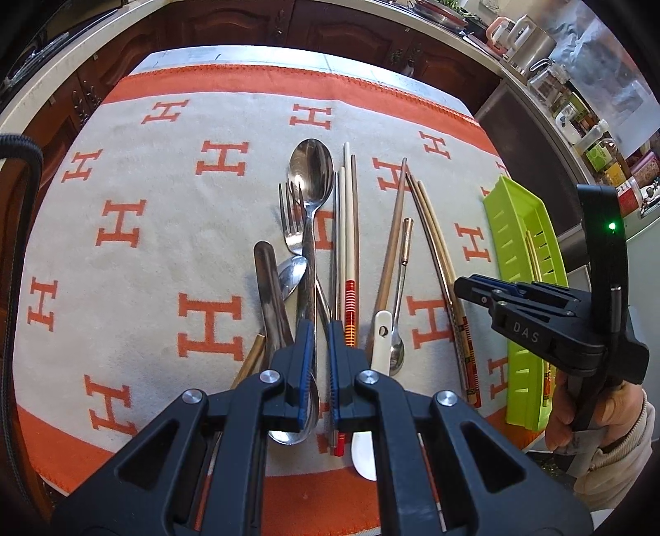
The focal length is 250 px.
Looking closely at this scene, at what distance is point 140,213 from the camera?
6.58 inches

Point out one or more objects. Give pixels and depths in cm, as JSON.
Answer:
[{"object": "long spoon", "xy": [312, 194], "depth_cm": 20.2}]

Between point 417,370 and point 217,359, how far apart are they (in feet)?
0.486

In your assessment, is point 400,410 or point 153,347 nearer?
point 400,410

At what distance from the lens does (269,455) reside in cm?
12.8

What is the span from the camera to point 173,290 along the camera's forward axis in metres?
0.155

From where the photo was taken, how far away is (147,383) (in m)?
0.125

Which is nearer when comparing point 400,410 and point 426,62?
point 400,410

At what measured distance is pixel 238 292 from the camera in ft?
0.549

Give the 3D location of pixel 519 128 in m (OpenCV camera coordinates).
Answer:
(0.641, -0.425, 0.555)

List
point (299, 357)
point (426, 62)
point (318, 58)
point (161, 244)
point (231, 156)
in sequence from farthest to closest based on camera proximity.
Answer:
point (426, 62) > point (318, 58) > point (231, 156) > point (161, 244) > point (299, 357)

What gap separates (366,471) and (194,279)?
6.95 inches

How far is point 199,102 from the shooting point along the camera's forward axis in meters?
0.229

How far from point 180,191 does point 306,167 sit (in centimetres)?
10.9

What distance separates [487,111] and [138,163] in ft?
3.398

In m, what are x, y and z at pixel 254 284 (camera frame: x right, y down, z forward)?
(-0.049, 0.018, 0.172)

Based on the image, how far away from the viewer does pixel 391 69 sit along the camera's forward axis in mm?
624

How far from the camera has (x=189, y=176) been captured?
0.627 feet
